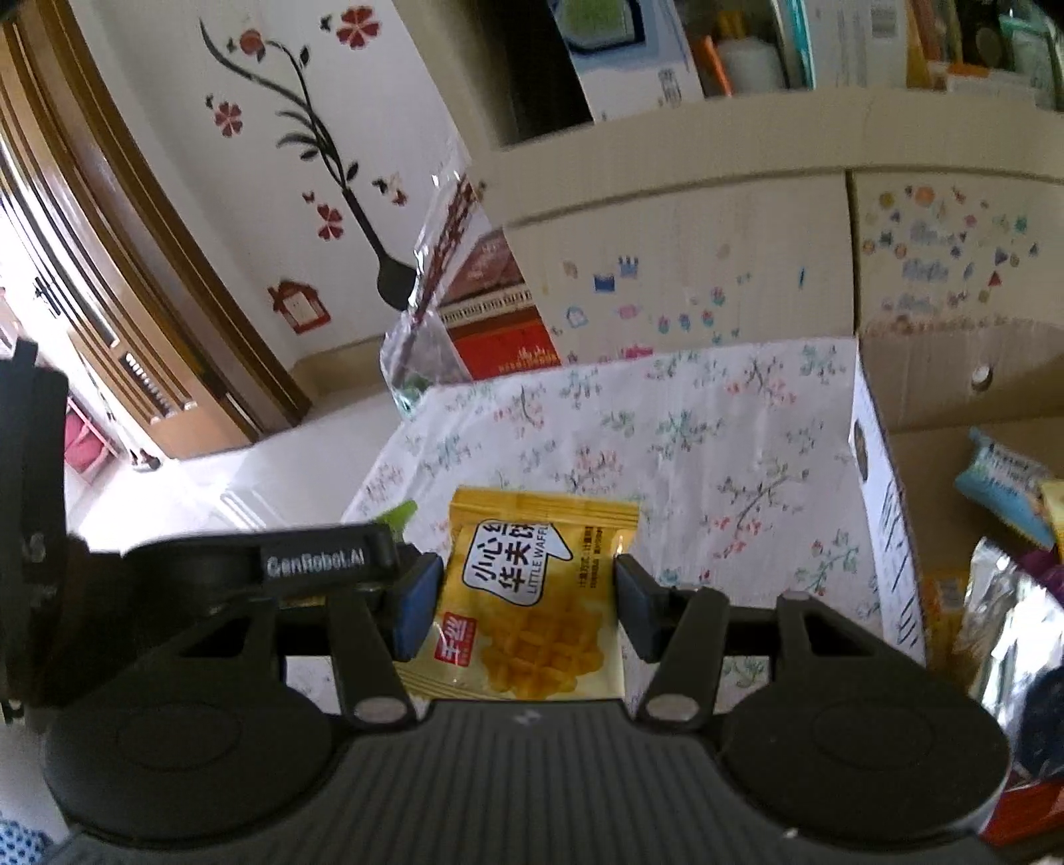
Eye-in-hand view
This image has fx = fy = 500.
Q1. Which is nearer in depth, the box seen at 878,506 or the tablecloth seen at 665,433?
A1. the box

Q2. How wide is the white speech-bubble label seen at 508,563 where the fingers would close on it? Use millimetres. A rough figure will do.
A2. around 23 mm

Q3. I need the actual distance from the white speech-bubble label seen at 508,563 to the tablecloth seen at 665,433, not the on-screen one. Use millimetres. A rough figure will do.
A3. around 235 mm

